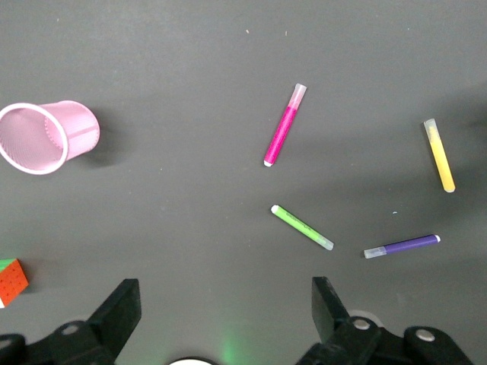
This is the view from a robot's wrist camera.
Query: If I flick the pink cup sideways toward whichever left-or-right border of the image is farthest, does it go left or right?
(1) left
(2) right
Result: (2)
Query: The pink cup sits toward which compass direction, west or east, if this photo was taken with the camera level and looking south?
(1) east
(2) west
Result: (1)
